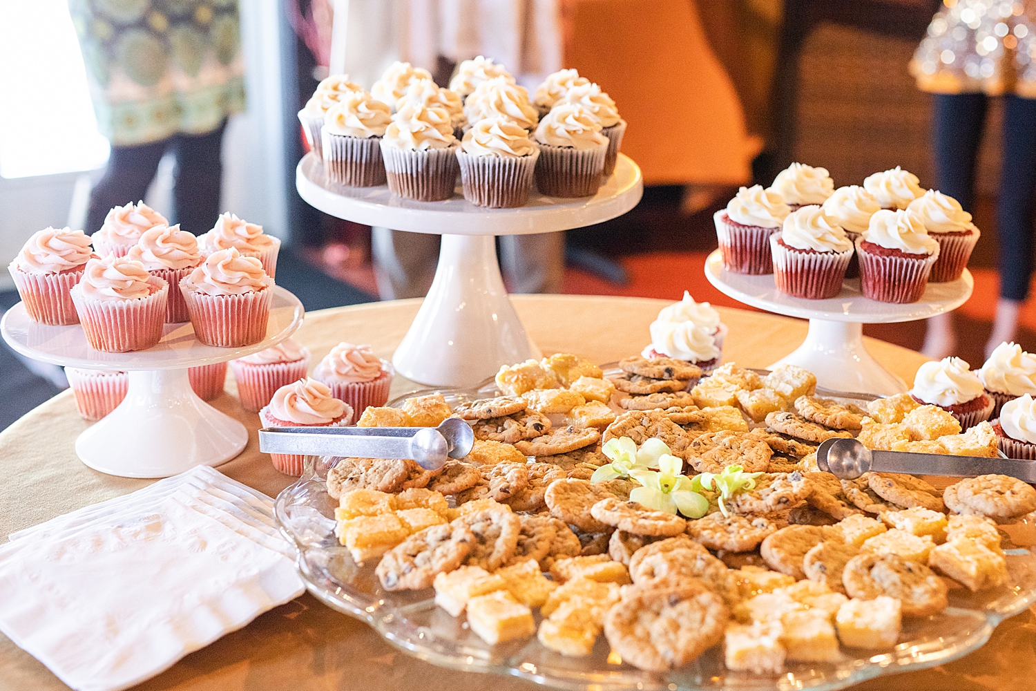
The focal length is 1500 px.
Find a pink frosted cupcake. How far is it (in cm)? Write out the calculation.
Pixel: (228, 300)
Endpoints: (222, 250), (234, 347)
Span in pixels = √((234 - 222)² + (347 - 250)²) = 98 px
Real span ≈ 7.5 cm
Depth = focal length × real span / span in pixels = 1500 × 7.5 / 98 = 114.8 cm
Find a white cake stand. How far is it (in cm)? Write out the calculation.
Pixel: (466, 265)
Endpoints: (302, 197), (637, 200)
Span in pixels = √((637 - 302)² + (200 - 197)²) = 335 px
Real span ≈ 30.3 cm
Depth = focal length × real span / span in pixels = 1500 × 30.3 / 335 = 135.7 cm
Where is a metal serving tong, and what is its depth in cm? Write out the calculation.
Pixel: (373, 442)
Endpoints: (259, 440), (472, 442)
Span in pixels = √((472 - 259)² + (442 - 440)²) = 213 px
Real span ≈ 14.8 cm
Depth = focal length × real span / span in pixels = 1500 × 14.8 / 213 = 104.2 cm
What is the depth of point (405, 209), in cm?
126.1
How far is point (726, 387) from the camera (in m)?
1.186
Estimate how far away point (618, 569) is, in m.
0.959
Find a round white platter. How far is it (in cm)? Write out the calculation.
Pixel: (838, 325)
Endpoints: (706, 277), (963, 304)
Span in pixels = √((963 - 706)² + (304 - 277)²) = 258 px
Real span ≈ 22.3 cm
Depth = focal length × real span / span in pixels = 1500 × 22.3 / 258 = 129.7 cm
